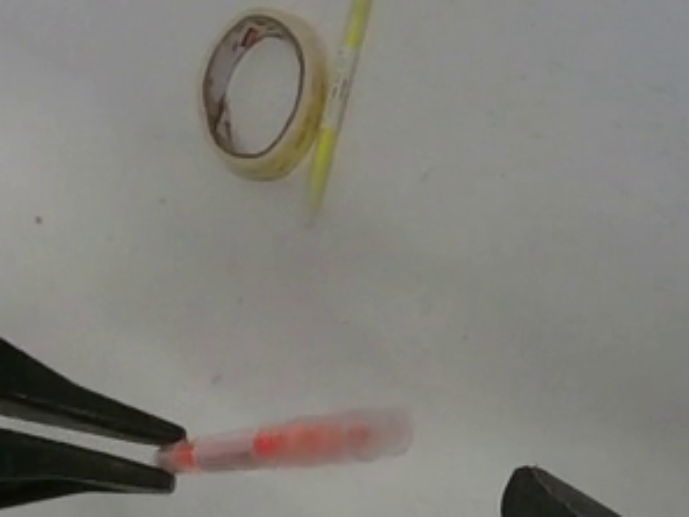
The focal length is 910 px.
1. Report the depth value at the spot at pixel <371, 33>. (Unit: cm)
51.6
2. Can you tell how far the spot at pixel <382, 364> is from the camera? (Unit: cm)
43.6
3. Checking: how far is the spot at pixel <371, 33> from the spot at pixel <264, 504>? (Unit: cm)
25.9
4. The spot at pixel <671, 171> is how far from the spot at pixel <199, 217>? (Unit: cm)
25.5
5. 26 cm: is the spot at pixel <199, 217> farther than that from the camera?
yes
6. How far into the scene is the spot at pixel <264, 504>, counting from the camera? (Unit: cm)
43.8
7. Less than 20 cm between the lens and the spot at pixel <671, 171>?
no
